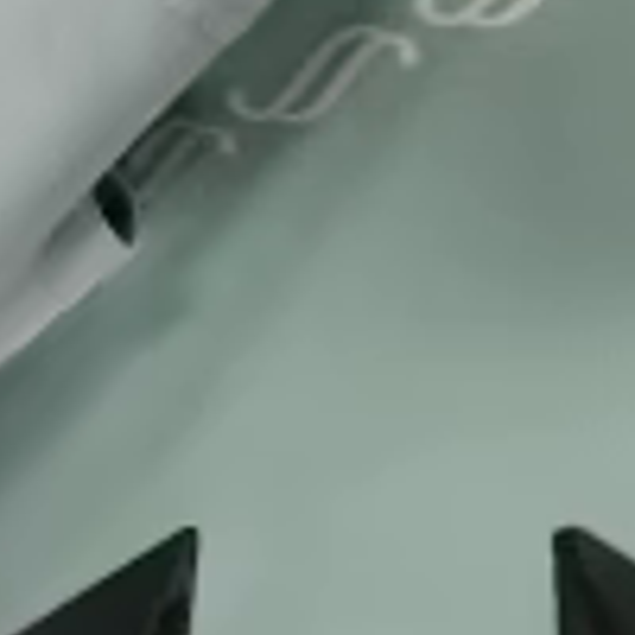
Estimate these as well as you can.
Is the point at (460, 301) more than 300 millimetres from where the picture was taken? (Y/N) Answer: N
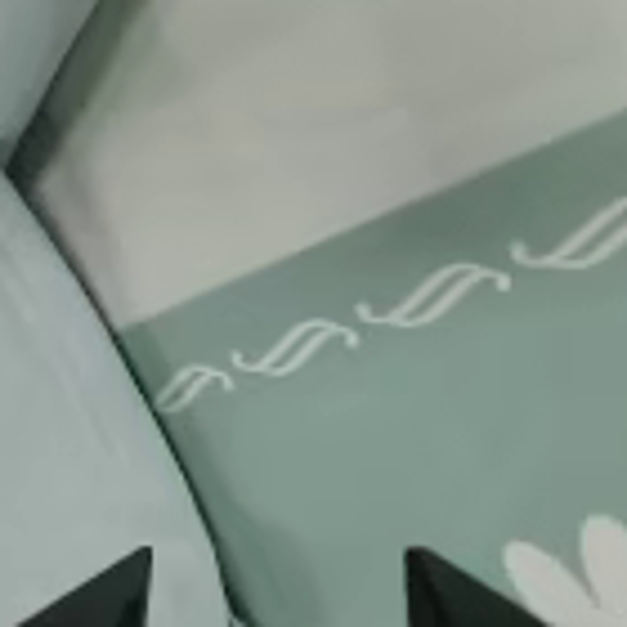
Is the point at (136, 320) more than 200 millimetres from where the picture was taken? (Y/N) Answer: Y
